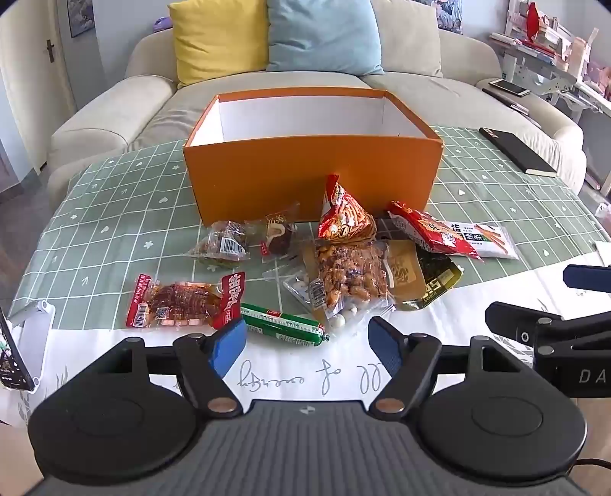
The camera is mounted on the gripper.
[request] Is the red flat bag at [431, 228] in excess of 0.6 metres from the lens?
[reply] nope
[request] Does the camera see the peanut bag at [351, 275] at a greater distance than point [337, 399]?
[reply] yep
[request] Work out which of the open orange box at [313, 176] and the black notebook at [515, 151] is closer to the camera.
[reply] the open orange box
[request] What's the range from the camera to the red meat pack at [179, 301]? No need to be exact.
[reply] around 0.26 metres
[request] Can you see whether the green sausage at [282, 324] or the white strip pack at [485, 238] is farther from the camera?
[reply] the white strip pack
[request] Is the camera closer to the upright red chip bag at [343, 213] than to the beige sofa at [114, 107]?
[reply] yep
